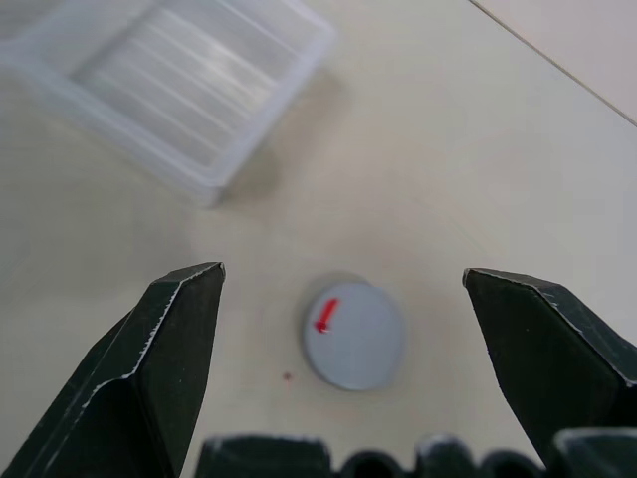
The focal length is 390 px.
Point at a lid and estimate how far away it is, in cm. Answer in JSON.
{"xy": [354, 334], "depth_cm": 17.2}
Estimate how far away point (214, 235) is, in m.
0.17
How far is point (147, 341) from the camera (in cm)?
6.2
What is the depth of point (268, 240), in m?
0.18
